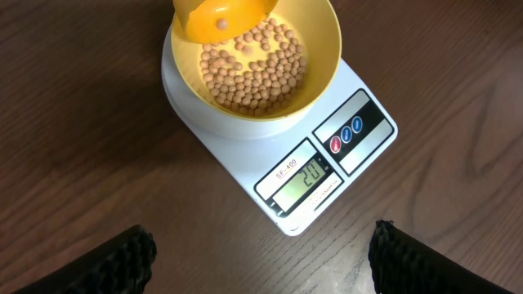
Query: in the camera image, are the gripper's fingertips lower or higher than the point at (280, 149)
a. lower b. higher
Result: a. lower
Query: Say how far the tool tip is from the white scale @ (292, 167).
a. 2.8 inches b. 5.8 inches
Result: b. 5.8 inches
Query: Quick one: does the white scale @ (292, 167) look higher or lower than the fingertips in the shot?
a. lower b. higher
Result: b. higher
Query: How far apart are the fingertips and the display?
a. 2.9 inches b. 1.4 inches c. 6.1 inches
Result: c. 6.1 inches
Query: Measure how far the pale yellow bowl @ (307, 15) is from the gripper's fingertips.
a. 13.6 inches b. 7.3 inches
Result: b. 7.3 inches
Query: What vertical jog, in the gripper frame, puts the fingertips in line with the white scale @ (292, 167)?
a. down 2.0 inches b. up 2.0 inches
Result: a. down 2.0 inches
